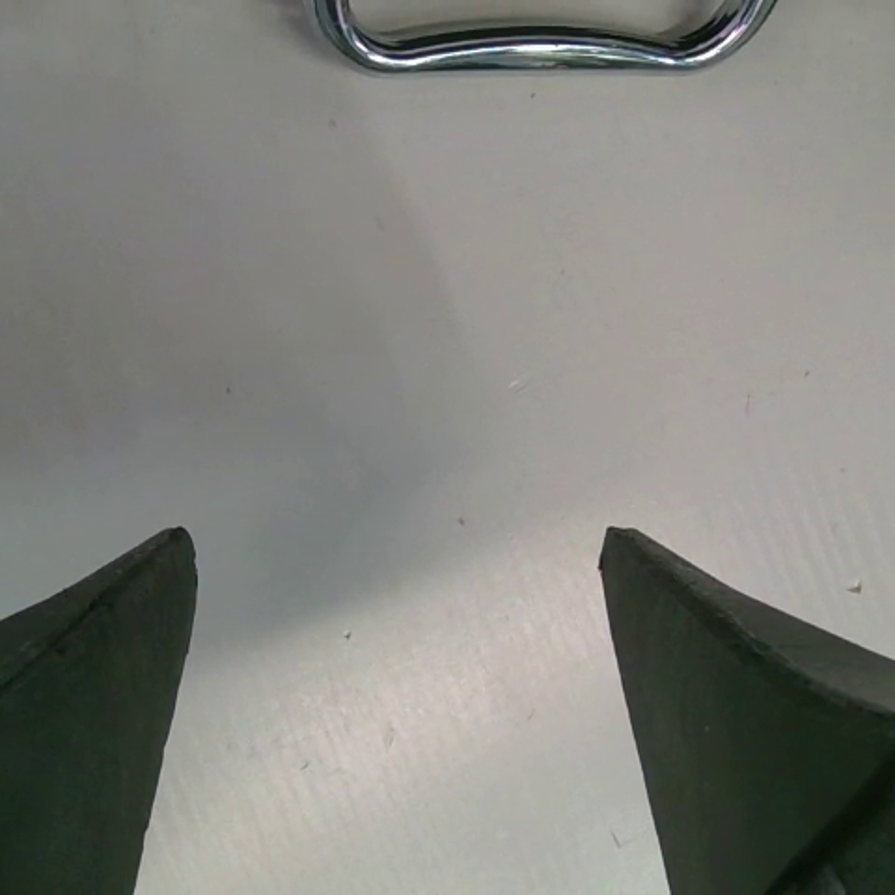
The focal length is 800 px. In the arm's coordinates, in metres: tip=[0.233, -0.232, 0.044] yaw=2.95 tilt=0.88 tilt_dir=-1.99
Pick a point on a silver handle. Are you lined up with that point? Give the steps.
Silver handle: at (454, 47)
Going straight down, the gripper lands at: (356, 523)
Gap right in the image ≈ 0.022 m
Gap up in the image ≈ 0.109 m
Image right, in the arm's axes = (cos(yaw), sin(yaw)) = (cos(2.95), sin(2.95)) = (-0.982, 0.190)
Image up, in the arm's axes = (-sin(yaw), cos(yaw)) = (-0.190, -0.982)
Move = gap right * image right + gap up * image up = 0.022 * (-0.982, 0.190) + 0.109 * (-0.190, -0.982) = (-0.042, -0.103) m
Target = tip + move = (0.233, -0.232) + (-0.042, -0.103) = (0.191, -0.335) m
Distance to move = sqrt((-0.042)^2 + (-0.103)^2) = 0.111 m
Lined up (within 0.02 m)? 0.111 >= 0.02, so no
